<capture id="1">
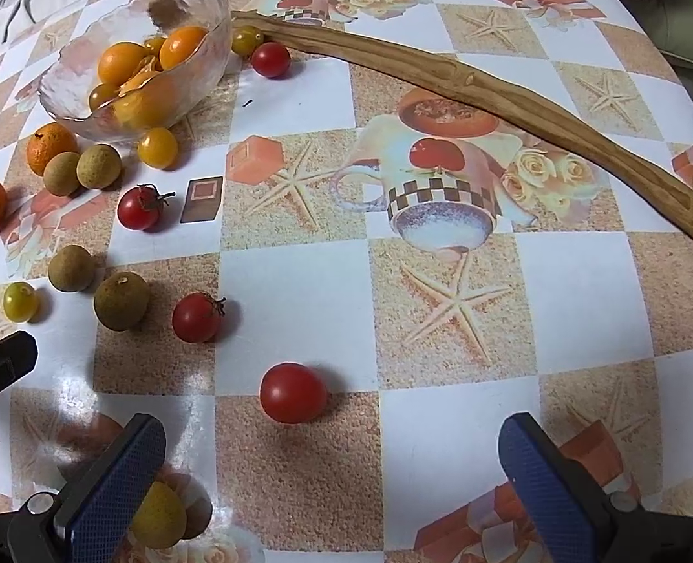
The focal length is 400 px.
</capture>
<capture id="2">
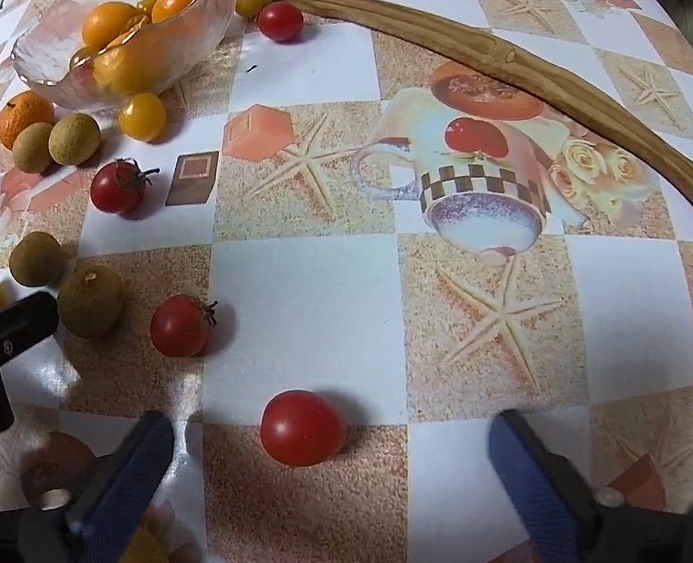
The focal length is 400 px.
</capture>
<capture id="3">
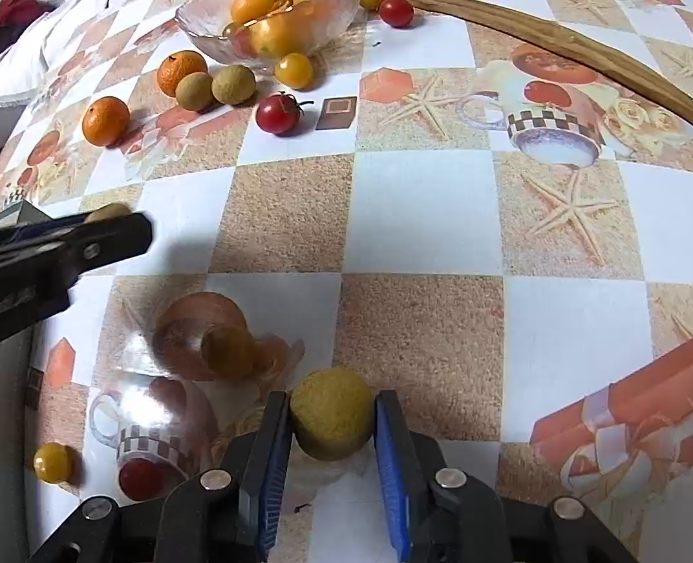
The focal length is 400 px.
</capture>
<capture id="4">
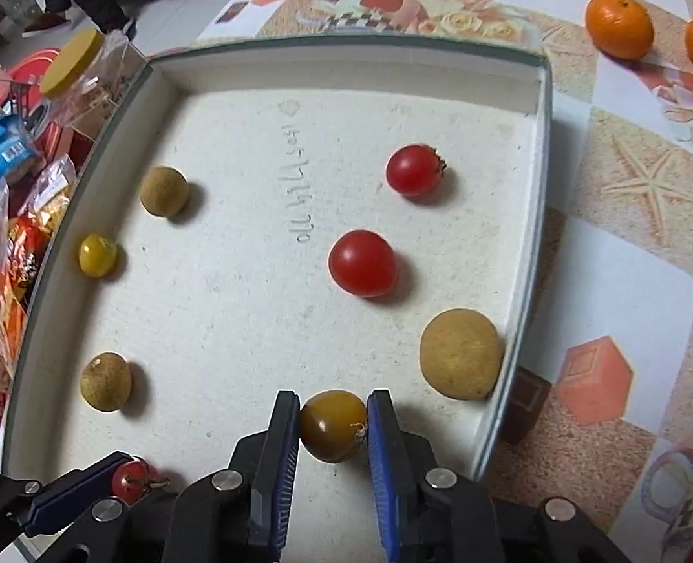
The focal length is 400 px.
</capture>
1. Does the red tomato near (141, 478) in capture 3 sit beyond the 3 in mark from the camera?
yes
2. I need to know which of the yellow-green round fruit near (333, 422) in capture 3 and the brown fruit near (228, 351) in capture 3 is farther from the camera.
brown fruit
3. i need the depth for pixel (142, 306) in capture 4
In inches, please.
6.8
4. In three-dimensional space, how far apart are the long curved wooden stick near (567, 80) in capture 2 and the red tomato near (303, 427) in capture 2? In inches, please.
7.3
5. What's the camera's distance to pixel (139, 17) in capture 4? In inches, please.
54.3
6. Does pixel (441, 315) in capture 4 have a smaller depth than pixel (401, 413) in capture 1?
yes
